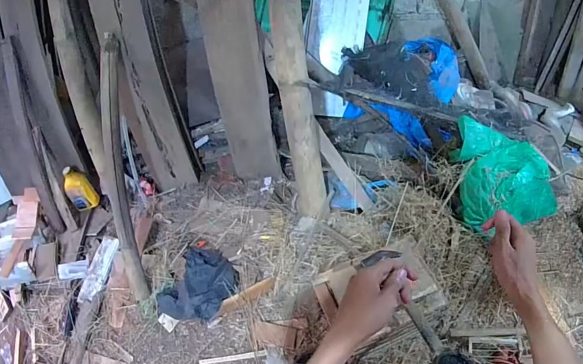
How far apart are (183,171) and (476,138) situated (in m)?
1.00

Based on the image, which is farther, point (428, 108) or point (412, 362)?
point (428, 108)

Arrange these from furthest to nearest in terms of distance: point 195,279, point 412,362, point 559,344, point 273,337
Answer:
1. point 195,279
2. point 273,337
3. point 412,362
4. point 559,344

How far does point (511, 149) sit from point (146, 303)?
1.20 m

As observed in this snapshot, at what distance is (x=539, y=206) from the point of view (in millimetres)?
869

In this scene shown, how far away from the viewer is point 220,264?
1.04 meters

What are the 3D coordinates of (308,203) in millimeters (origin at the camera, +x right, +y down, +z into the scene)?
(49, 63, 1045)

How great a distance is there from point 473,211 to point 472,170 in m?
0.12

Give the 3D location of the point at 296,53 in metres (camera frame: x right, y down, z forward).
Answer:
(0.001, -0.325, 0.882)

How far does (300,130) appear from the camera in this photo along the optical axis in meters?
0.96

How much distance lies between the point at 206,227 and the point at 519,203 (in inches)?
38.61

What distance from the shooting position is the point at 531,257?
0.37m

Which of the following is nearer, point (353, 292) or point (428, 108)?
point (353, 292)

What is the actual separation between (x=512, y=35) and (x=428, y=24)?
0.41 meters

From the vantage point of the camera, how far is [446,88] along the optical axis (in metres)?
1.18

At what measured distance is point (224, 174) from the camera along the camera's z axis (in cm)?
135.7

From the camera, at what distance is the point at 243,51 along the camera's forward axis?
1.03 m

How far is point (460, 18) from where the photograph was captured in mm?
1220

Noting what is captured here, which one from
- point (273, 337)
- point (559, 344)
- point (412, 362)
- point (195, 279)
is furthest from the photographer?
point (195, 279)

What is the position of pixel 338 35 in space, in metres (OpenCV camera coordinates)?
(0.149, -0.532, 1.237)

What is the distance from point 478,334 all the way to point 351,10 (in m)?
1.13

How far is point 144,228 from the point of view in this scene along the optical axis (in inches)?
47.86

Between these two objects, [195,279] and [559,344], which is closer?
[559,344]
